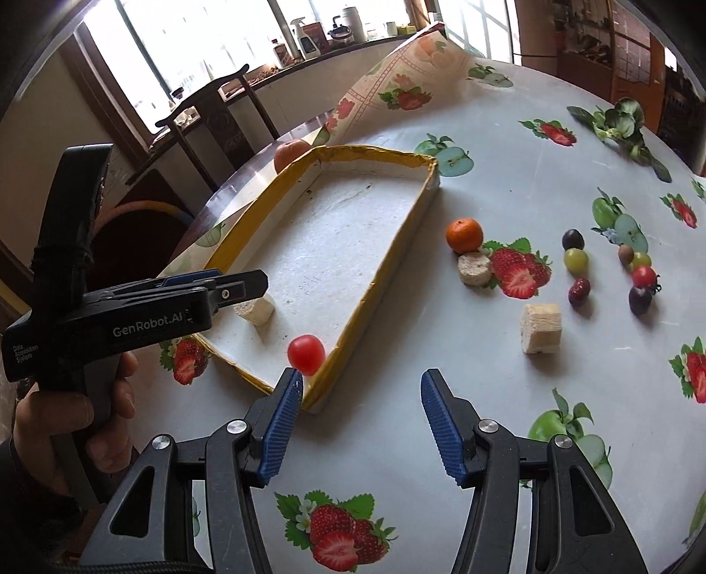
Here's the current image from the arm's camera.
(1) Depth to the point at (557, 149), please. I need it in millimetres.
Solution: 253 mm
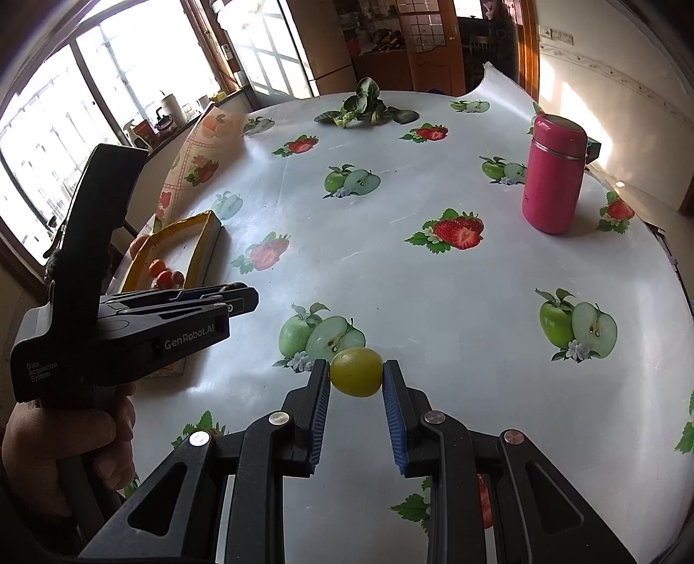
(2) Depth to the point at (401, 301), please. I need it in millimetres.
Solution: 255 mm
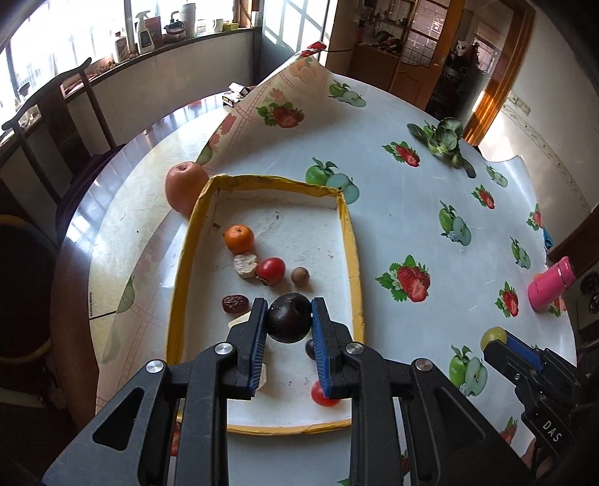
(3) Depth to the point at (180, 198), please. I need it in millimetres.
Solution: 279 mm
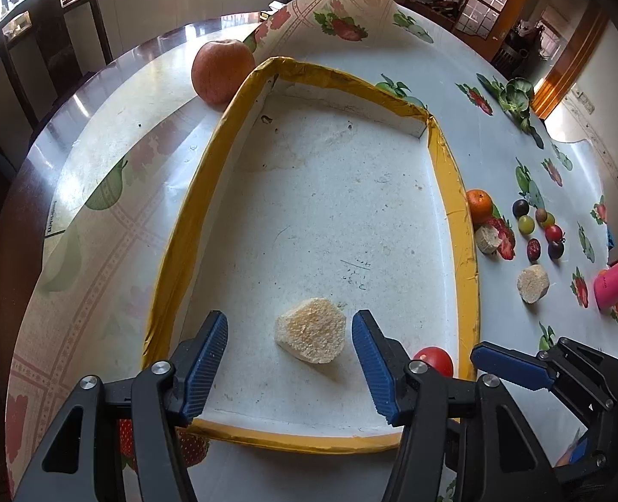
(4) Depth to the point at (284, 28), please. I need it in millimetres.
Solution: 263 mm
